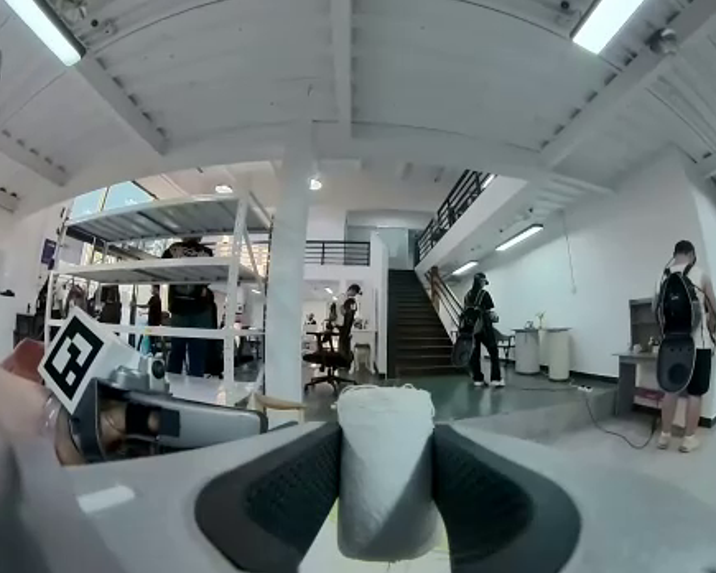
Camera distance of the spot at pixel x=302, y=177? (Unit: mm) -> 2064 millimeters.
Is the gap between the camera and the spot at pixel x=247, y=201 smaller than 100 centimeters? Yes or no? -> No.
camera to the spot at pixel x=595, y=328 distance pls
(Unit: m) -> 2.349 meters.
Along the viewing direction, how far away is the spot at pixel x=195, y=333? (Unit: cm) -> 133.9 centimeters.
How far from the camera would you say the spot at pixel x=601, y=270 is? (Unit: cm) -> 230.3 centimeters.
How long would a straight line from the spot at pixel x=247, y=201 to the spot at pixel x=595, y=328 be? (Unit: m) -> 3.975 meters.
